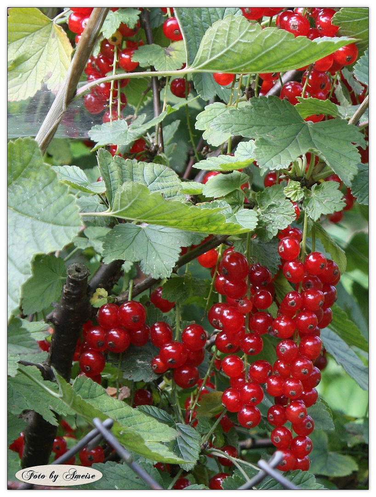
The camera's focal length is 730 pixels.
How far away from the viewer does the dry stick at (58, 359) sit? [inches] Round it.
13 inches

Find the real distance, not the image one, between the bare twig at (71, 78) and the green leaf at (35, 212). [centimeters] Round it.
7 centimeters

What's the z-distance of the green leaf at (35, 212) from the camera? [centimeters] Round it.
24 centimeters

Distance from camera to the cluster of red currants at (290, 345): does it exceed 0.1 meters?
yes

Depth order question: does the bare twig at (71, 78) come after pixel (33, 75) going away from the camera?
no

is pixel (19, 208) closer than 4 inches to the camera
no

